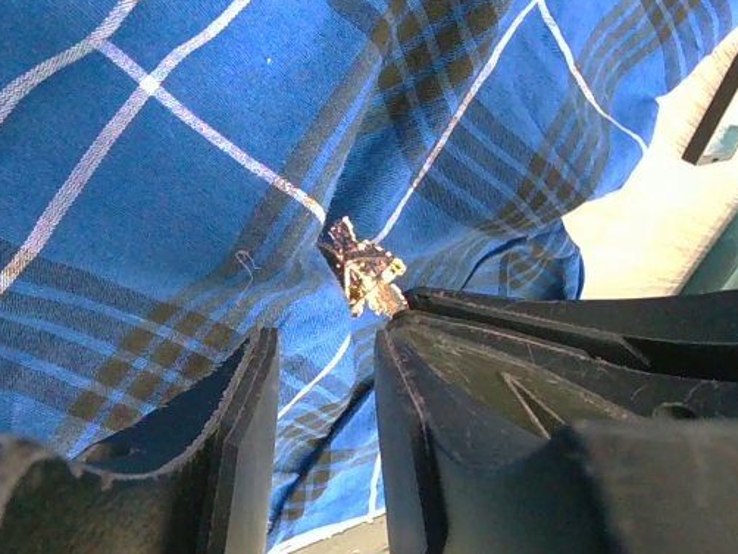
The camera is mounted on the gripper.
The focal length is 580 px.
deeper object, the spot at pixel (x=159, y=191) vs the spot at pixel (x=341, y=507)	the spot at pixel (x=341, y=507)
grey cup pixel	not in frame
cloth position in the image	(x=87, y=175)
depth of the spot at pixel (x=427, y=418)	9 centimetres
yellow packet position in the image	yellow packet not found
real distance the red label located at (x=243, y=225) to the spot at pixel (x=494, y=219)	not found
